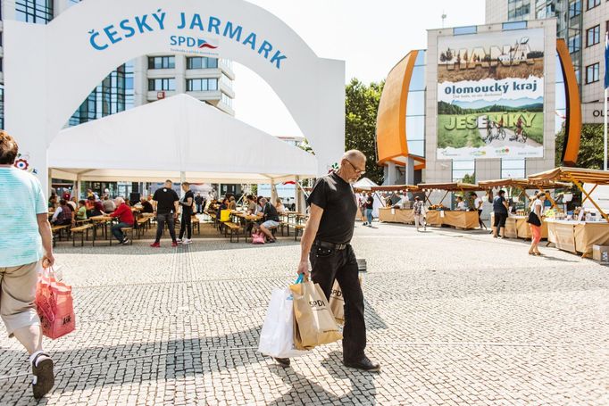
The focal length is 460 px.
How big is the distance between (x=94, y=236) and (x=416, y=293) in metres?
9.30

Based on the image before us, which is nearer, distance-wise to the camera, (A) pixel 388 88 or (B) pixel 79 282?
(B) pixel 79 282

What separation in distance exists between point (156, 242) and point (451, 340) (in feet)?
30.3

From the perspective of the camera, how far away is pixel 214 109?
1344cm

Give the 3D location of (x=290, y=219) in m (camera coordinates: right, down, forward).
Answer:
(-0.75, 0.92, 25.25)

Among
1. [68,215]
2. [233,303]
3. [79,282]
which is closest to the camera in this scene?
[233,303]

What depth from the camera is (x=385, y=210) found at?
2738cm

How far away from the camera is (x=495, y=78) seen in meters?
34.4

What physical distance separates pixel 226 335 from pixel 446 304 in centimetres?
289

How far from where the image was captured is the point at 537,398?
3213 mm

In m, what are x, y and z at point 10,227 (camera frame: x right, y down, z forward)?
(-2.00, 0.16, 3.14)

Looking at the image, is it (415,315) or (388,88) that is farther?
(388,88)

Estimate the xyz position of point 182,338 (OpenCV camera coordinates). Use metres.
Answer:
(-1.18, 1.31, 4.48)

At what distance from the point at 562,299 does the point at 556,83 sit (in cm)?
3365

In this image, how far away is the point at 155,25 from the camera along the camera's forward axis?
12.9 meters

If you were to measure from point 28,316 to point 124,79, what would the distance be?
5685cm

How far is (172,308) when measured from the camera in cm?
564

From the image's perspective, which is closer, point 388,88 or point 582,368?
point 582,368

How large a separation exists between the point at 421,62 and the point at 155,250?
30.8 metres

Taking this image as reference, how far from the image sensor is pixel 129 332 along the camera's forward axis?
4.65m

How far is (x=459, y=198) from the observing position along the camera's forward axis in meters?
26.4

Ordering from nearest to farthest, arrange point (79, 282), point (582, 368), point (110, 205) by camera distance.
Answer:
point (582, 368) < point (79, 282) < point (110, 205)

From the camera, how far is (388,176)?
141ft
